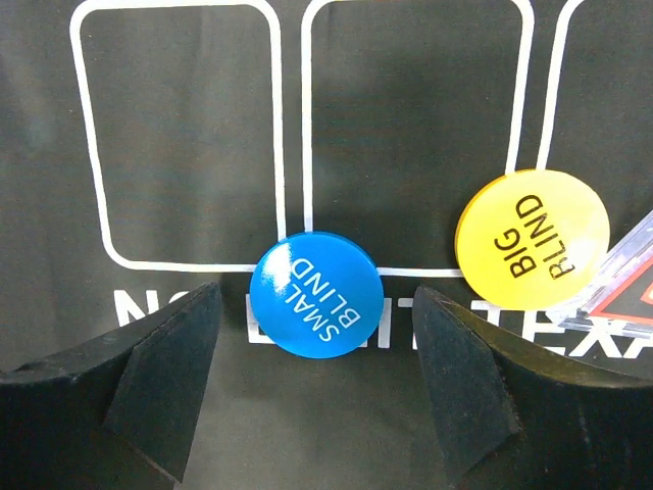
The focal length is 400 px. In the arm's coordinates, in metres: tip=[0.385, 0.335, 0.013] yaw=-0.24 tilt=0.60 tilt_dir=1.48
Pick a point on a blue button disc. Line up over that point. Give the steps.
Blue button disc: at (316, 290)
Going straight down, the gripper lands at: (316, 294)
Error right in the picture ≈ 0.000 m
Error up in the picture ≈ 0.003 m
Picture right, in the arm's axes = (cos(yaw), sin(yaw)) = (cos(-0.24), sin(-0.24)) = (0.971, -0.238)
Picture up, in the arm's axes = (-sin(yaw), cos(yaw)) = (0.238, 0.971)
Move = error right × picture right + error up × picture up = 0.000 × (0.971, -0.238) + 0.003 × (0.238, 0.971) = (0.001, 0.003) m
New position = tip + move = (0.385, 0.335) + (0.001, 0.003) = (0.386, 0.338) m
Length of the move = √(0.001² + 0.003²) = 0.003 m
Lined up already (within 0.02 m)? 0.003 < 0.02, so yes
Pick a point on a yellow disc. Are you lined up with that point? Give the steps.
Yellow disc: at (534, 232)
Going straight down, the gripper lands at: (316, 294)
Error right in the picture ≈ 0.074 m
Error up in the picture ≈ 0.026 m
Picture right, in the arm's axes = (cos(yaw), sin(yaw)) = (cos(-0.24), sin(-0.24)) = (0.971, -0.238)
Picture up, in the arm's axes = (-sin(yaw), cos(yaw)) = (0.238, 0.971)
Move = error right × picture right + error up × picture up = 0.074 × (0.971, -0.238) + 0.026 × (0.238, 0.971) = (0.078, 0.008) m
New position = tip + move = (0.385, 0.335) + (0.078, 0.008) = (0.463, 0.343) m
Length of the move = √(0.078² + 0.008²) = 0.078 m
Lined up (within 0.02 m)? 0.078 ≥ 0.02, so no
